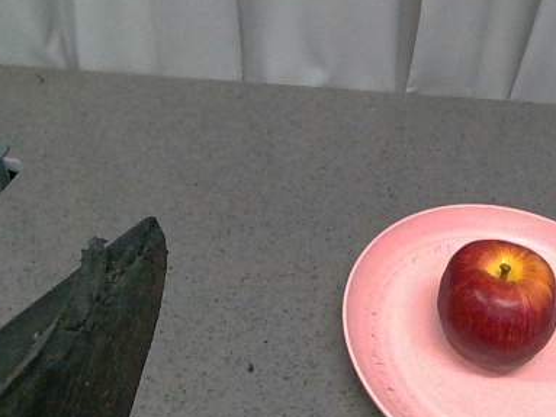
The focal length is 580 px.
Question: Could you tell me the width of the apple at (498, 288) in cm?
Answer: 7.6 centimeters

